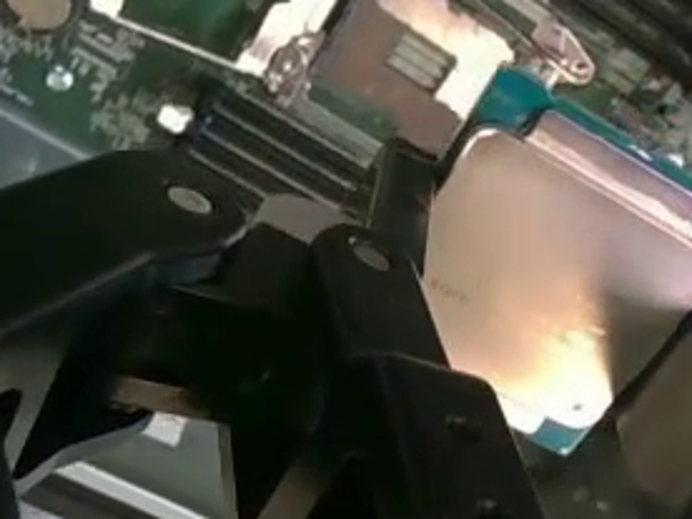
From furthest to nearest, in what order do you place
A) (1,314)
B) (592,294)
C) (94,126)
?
1. (94,126)
2. (592,294)
3. (1,314)

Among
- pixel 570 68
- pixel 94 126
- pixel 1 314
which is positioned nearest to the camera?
pixel 1 314

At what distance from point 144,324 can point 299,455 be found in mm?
20

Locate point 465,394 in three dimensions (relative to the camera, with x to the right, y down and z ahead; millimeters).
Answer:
(11, 13, 91)

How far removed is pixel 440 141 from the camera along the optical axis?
34.9cm

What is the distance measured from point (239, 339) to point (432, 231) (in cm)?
4.3

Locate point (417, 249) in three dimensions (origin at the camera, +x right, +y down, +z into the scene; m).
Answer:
(0.009, -0.001, 0.126)

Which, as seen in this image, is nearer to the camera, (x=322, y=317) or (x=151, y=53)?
(x=322, y=317)

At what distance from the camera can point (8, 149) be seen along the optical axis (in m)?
0.359

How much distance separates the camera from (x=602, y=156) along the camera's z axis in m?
0.131

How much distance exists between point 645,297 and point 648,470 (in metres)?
0.025

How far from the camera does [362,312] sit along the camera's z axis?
0.101 m

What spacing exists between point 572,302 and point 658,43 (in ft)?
0.676

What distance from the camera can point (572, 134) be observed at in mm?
130

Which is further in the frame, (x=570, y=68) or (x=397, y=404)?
(x=570, y=68)

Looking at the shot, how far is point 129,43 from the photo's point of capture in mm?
351

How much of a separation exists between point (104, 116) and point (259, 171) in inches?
2.19

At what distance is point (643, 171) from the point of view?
5.17 inches

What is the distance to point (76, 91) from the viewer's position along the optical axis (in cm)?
36.2

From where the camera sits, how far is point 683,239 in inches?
5.26

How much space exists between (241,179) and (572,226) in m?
0.244

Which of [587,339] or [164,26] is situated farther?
[164,26]

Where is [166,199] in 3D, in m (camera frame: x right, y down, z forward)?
(-0.018, -0.006, 0.108)
